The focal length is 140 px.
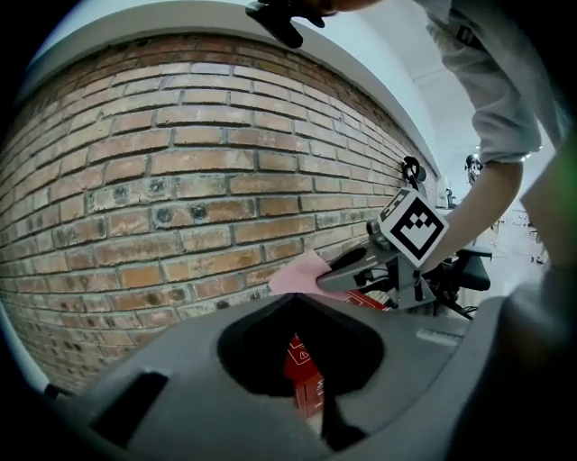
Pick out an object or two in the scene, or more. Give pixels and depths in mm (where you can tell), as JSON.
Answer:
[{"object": "red box", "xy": [304, 372]}, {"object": "cloth", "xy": [302, 273], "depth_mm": 214}]

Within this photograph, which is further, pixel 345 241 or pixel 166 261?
pixel 345 241

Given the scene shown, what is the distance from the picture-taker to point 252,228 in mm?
325

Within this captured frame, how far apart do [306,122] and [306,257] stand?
1.363ft

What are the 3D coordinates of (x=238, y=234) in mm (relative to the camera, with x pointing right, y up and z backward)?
(-126, -13, -310)

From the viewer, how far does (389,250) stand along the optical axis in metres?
0.148

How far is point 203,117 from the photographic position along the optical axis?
232 millimetres

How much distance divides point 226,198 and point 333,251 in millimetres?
381

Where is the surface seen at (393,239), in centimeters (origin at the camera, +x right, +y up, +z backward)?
(11.1, -1.1, -12.7)

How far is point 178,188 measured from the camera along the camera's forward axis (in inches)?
9.23

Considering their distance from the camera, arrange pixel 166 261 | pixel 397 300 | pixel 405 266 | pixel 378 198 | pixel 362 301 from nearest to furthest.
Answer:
pixel 405 266
pixel 397 300
pixel 166 261
pixel 362 301
pixel 378 198

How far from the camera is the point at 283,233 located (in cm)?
36.8

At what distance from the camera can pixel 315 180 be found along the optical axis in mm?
402

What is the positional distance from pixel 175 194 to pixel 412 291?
45.3 cm

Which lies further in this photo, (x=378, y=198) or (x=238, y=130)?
(x=378, y=198)

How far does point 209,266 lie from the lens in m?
0.282

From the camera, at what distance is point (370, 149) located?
548mm

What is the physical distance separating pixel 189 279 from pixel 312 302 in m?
0.310
